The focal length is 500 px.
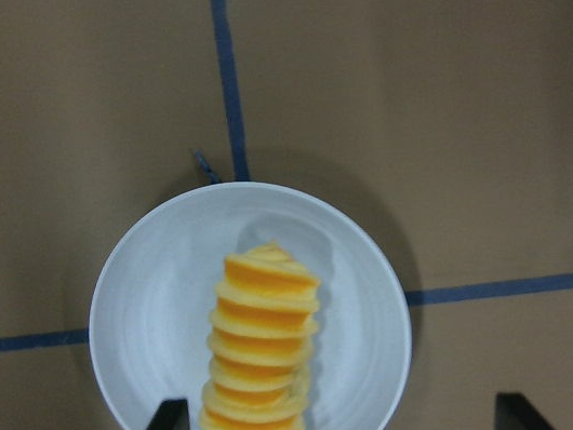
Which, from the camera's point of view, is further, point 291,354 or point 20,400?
point 20,400

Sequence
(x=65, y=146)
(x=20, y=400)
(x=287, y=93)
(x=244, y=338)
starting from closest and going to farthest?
(x=244, y=338) < (x=287, y=93) < (x=65, y=146) < (x=20, y=400)

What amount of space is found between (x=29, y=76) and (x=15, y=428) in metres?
0.25

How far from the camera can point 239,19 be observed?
0.30 m

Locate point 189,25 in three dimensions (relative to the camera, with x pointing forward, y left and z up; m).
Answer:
(0.309, 0.058, 0.115)

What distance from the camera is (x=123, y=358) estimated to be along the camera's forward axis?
0.33 m

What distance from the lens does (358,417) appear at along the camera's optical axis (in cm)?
31.9

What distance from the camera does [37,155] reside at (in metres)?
0.33

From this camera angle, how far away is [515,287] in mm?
311

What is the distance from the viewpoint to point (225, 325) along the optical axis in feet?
0.95

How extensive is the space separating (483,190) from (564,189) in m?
0.05

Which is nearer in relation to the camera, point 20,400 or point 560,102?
point 560,102

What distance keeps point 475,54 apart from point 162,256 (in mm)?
228

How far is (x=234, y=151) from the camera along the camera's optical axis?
1.044ft

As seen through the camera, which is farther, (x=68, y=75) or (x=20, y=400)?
(x=20, y=400)

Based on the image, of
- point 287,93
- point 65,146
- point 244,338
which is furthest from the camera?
point 65,146

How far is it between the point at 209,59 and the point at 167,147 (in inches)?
2.38

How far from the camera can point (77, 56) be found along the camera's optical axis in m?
0.32

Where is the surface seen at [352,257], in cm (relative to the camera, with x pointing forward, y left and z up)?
(31.0, -4.1, -2.6)

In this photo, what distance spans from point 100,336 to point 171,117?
0.479 ft

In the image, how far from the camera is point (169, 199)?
328 millimetres

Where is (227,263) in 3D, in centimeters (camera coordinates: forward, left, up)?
(29.8, 3.5, -2.8)

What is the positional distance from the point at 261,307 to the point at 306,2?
180 mm
